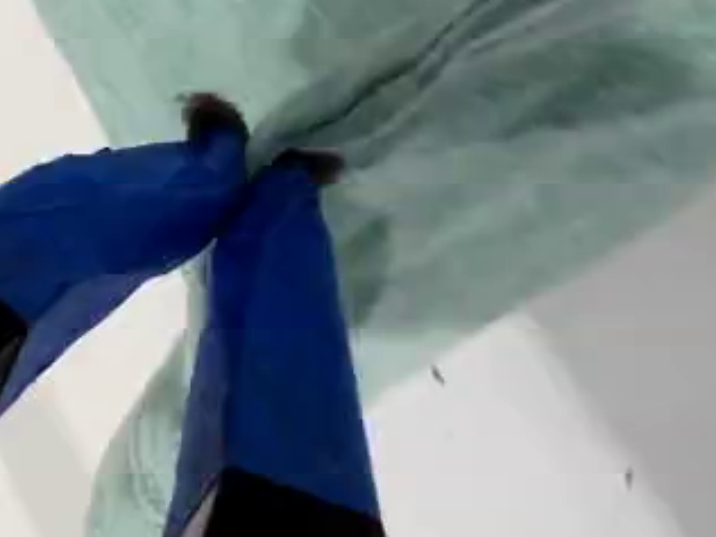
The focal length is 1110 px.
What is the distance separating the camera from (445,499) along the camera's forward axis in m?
0.25

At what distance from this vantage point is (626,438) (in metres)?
0.22

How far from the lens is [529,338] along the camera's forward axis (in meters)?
0.23

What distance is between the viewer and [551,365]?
0.741ft

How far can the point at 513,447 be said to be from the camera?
236mm

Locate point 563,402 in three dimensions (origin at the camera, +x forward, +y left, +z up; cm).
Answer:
(22.6, -4.0, -2.6)

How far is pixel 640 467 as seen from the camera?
0.22 metres

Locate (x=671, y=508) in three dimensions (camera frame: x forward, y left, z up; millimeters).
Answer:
(218, -58, -45)

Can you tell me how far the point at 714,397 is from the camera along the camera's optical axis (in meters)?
0.21

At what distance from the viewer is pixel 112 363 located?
1.041 feet

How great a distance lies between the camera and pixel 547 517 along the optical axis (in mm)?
236
